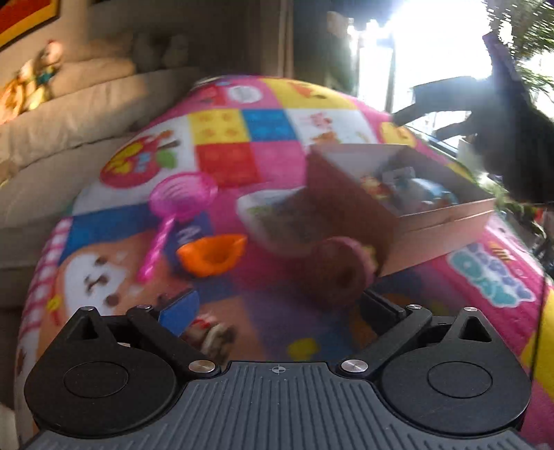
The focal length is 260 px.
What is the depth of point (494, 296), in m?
0.202
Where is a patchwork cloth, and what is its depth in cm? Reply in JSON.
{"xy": [243, 130], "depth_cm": 43.9}
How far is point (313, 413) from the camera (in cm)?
4.4
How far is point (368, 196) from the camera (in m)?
0.230
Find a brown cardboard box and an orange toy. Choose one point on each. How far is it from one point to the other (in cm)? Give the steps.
Brown cardboard box: at (404, 241), depth ~ 21.4 cm
Orange toy: at (214, 255), depth ~ 22.9 cm
Offset in the image plane ~ 17.2 cm
Depth offset = 22.9 - 21.4 = 1.5 cm
Total distance = sqrt(offset in the image plane**2 + depth offset**2) = sqrt(17.2**2 + 1.5**2) = 17.3 cm
